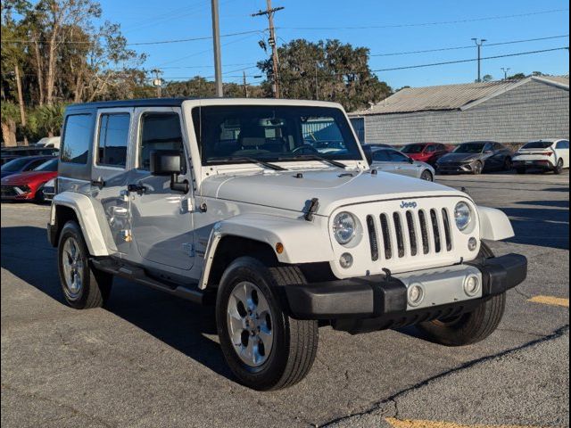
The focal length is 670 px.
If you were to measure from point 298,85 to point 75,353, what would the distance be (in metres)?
59.0

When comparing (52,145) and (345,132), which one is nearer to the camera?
(345,132)

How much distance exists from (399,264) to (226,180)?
4.87 ft

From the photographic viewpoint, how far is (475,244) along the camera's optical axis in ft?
15.2

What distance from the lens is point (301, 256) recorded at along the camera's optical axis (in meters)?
3.96

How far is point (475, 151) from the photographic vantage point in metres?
31.1

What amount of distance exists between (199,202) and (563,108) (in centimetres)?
3689

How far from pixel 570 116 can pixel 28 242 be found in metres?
9.22

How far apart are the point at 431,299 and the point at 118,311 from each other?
11.5 feet

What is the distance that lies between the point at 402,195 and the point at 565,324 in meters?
2.42

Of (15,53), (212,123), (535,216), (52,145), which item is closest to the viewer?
(15,53)

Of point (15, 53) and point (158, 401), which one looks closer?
point (15, 53)

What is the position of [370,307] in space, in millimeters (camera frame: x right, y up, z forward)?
(494, -540, 3875)

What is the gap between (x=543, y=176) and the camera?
27.6 m

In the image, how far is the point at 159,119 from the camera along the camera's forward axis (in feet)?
18.4

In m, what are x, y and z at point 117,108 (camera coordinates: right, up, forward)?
(-1.55, 0.98, 6.18)

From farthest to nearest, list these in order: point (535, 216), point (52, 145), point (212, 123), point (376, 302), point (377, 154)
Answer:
point (52, 145) → point (377, 154) → point (535, 216) → point (212, 123) → point (376, 302)

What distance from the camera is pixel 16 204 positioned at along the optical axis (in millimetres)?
20031

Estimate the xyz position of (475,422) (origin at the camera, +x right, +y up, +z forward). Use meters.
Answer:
(1.09, -1.19, 3.83)

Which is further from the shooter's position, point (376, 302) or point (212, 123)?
point (212, 123)

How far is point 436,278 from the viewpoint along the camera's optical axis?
162 inches

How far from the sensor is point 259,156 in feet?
17.7

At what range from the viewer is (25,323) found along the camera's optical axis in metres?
5.71
